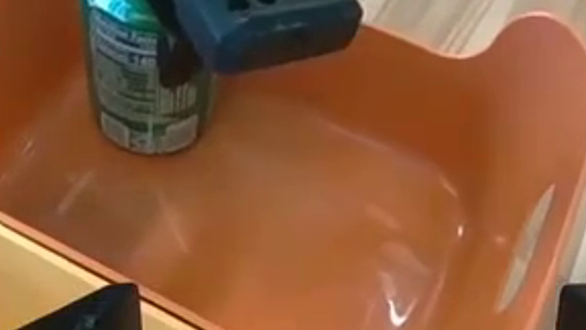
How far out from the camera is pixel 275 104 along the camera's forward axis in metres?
0.382

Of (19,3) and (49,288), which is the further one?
(19,3)

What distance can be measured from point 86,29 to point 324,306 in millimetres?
170

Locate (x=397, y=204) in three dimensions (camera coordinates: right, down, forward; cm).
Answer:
(5.6, 2.1, 35.3)

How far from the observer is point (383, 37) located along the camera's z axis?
0.322 m

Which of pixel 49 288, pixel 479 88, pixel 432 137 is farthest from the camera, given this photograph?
pixel 432 137

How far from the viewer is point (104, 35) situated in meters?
0.284

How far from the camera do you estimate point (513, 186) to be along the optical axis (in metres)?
0.304

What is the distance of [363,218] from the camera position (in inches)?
13.73

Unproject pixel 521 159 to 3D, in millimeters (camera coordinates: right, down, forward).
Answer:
(102, -2, 294)

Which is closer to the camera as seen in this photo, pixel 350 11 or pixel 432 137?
pixel 350 11

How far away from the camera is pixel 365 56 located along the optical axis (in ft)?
1.101

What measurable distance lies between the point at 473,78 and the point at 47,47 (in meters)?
0.225

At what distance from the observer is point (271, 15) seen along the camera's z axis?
0.220 m

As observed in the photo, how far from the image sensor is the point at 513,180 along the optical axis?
304 mm

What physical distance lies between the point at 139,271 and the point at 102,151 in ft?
0.247

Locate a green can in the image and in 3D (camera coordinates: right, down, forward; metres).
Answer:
[137, 41], at (-0.066, -0.052, 0.283)

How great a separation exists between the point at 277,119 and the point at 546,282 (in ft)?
0.676
